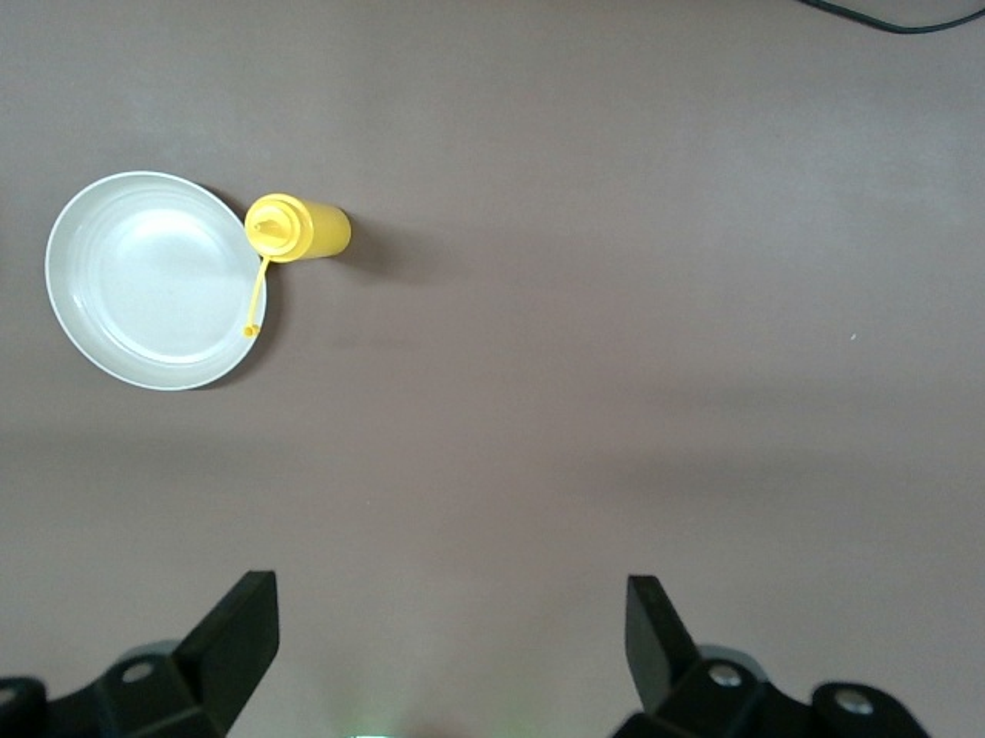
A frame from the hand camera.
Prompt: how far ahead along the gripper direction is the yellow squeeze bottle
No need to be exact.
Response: It's 10 inches.

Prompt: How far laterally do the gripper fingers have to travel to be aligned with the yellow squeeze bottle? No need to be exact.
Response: It comes to 5 inches to the left.

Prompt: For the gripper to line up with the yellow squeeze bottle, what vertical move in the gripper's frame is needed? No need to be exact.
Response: Roughly 5 inches up.

